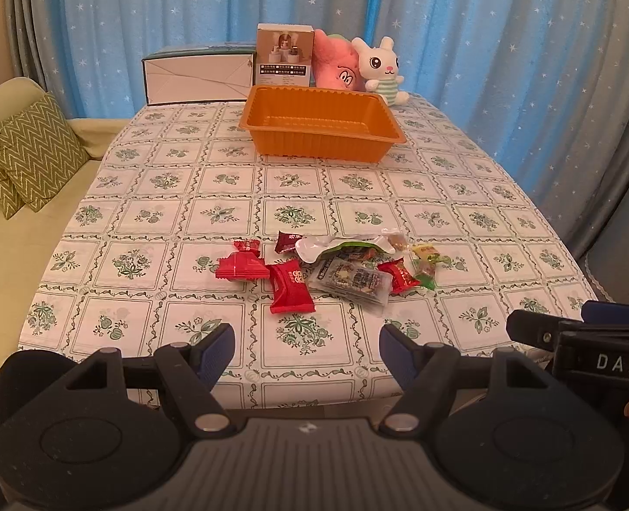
In this image, the depth of the pink plush toy at 338,70 is roughly 713mm.
Comparing the white plush rabbit at 381,70 and the glossy green-and-white floral tablecloth at 164,185, the smaller distance from the camera belongs to the glossy green-and-white floral tablecloth.
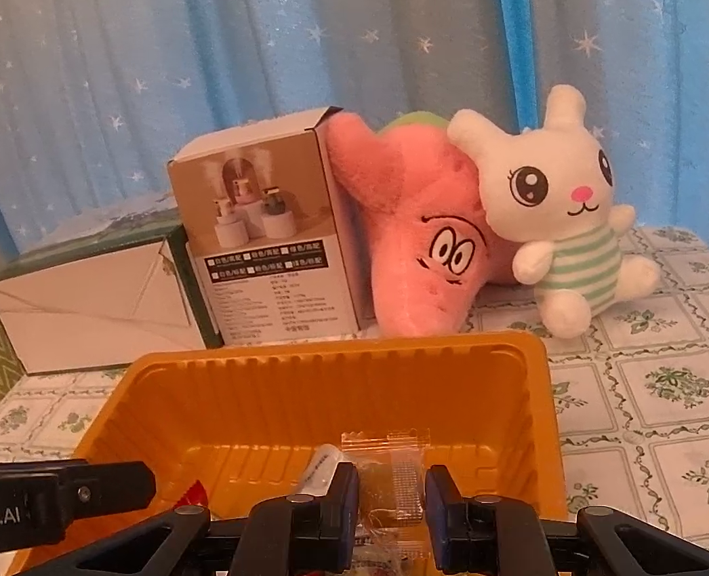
In this image, the depth of the green-flowered tablecloth at 697,448 is roughly 249mm.
Comparing the surface at 51,260 and the surface at 603,380, the smaller distance from the camera belongs to the surface at 603,380.
